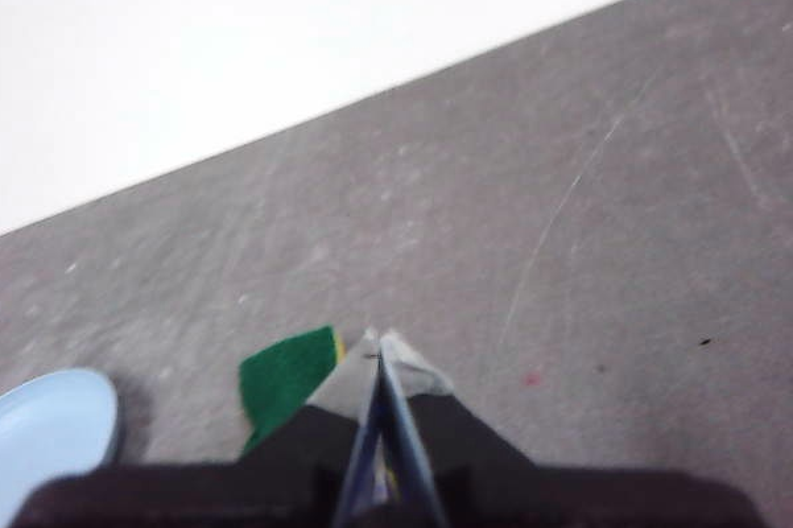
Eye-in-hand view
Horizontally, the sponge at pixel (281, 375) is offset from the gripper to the left.
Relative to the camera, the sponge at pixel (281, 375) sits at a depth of 36.0 cm.
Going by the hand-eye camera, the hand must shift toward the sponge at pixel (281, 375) down.
